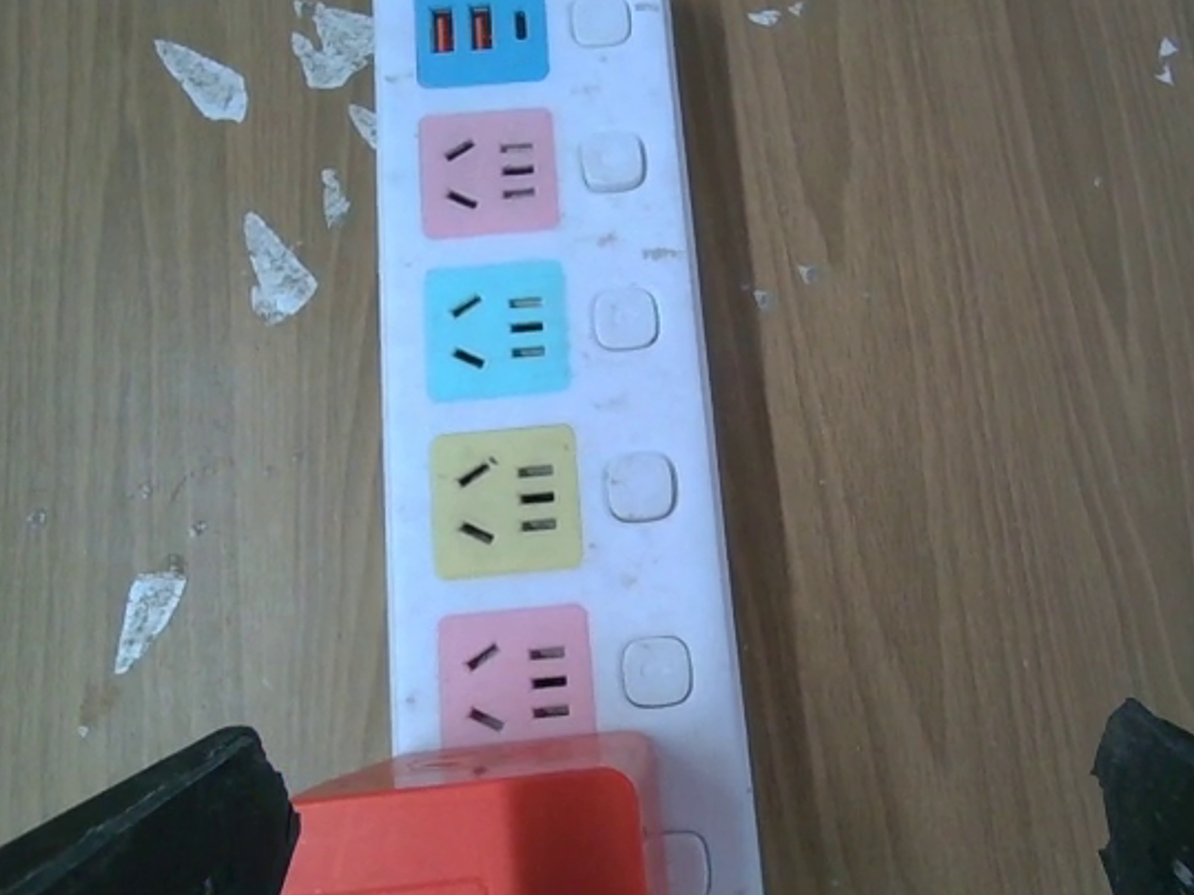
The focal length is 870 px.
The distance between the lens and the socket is 20.6 cm.
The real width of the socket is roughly 3.3 cm.
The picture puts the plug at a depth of 12.8 cm.
